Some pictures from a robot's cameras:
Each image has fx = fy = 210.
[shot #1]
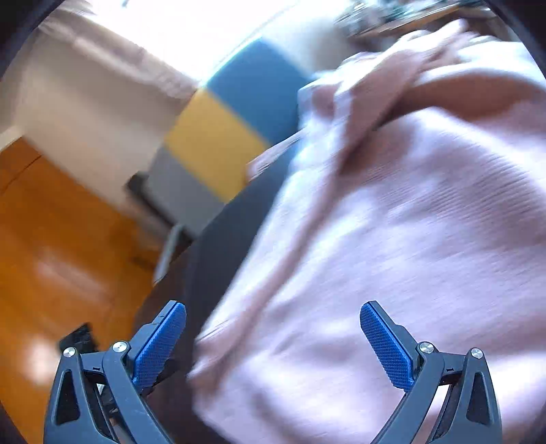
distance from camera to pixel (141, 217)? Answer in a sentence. Pixel (141, 217) appears at a camera distance of 1.477 m.
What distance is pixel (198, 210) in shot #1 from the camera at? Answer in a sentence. Pixel (198, 210) in shot #1 appears at a camera distance of 1.193 m.
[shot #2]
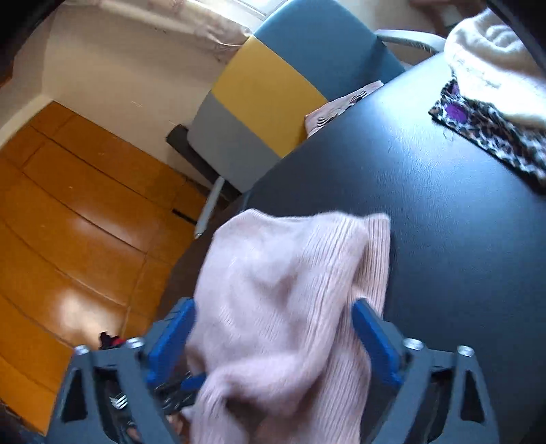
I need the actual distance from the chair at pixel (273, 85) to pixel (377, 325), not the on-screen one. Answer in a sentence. The Euclidean distance from the chair at pixel (273, 85) to pixel (377, 325) measures 1.022 m.
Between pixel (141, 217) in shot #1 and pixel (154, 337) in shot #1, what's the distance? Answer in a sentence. Pixel (141, 217) in shot #1 and pixel (154, 337) in shot #1 are 1.755 m apart.
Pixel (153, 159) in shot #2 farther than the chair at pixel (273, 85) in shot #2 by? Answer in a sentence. The camera's distance to pixel (153, 159) in shot #2 is greater than its distance to the chair at pixel (273, 85) in shot #2 by 0.680 m.
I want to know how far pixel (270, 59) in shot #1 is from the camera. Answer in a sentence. From where the picture was taken, pixel (270, 59) in shot #1 is about 0.690 m away.
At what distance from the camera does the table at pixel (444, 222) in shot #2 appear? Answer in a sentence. The camera is separated from the table at pixel (444, 222) in shot #2 by 0.132 m.
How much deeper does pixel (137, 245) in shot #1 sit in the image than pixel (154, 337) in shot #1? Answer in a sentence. From the viewpoint, pixel (137, 245) in shot #1 is farther than pixel (154, 337) in shot #1 by approximately 1.261 m.
